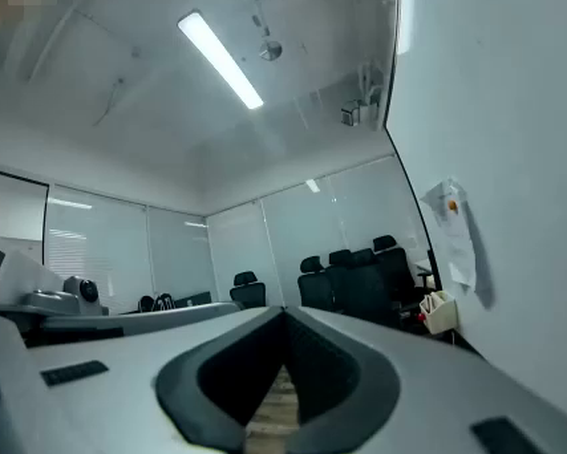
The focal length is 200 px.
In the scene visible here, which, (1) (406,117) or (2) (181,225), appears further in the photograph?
(2) (181,225)

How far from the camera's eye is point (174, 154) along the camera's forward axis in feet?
10.304

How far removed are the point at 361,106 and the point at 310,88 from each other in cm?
82.1

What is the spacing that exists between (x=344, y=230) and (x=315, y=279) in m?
0.910

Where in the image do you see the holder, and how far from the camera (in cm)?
[440, 311], 55.8 cm

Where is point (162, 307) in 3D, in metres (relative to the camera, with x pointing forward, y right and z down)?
(1.885, -1.267, 0.866)

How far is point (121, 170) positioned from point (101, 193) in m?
0.493

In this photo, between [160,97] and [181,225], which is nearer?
[160,97]

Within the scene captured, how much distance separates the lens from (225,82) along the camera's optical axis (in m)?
2.163

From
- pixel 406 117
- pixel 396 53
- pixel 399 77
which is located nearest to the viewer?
pixel 396 53

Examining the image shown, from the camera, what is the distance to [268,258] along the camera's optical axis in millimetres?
3104

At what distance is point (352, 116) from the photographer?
2.594 meters

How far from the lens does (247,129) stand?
3255 millimetres

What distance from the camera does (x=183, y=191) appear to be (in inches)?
125.91

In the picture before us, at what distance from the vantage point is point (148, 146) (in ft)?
8.601

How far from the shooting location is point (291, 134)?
3.067 metres

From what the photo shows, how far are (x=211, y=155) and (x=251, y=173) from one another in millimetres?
956

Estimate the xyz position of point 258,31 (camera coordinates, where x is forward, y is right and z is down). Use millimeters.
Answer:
(1578, -268, -2073)
